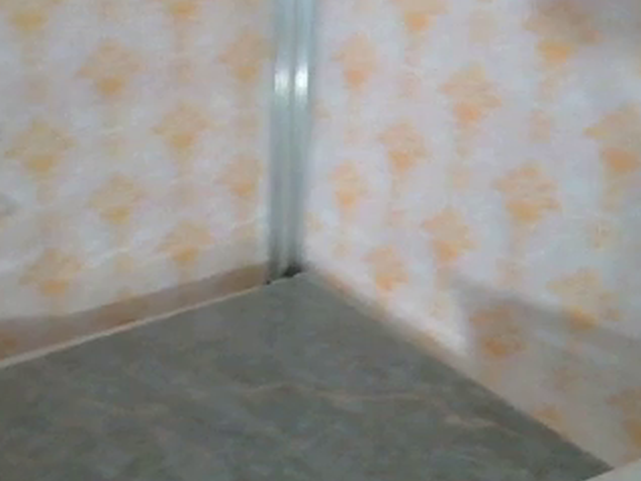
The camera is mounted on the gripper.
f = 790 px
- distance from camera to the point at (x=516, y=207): 63.7 cm.
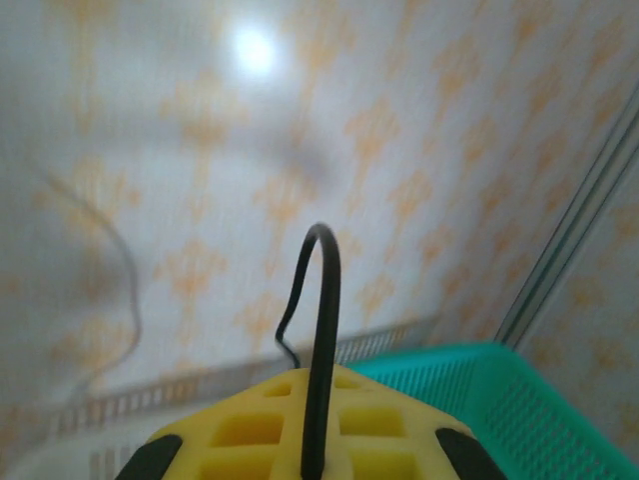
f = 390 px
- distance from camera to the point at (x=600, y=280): 57.8 cm.
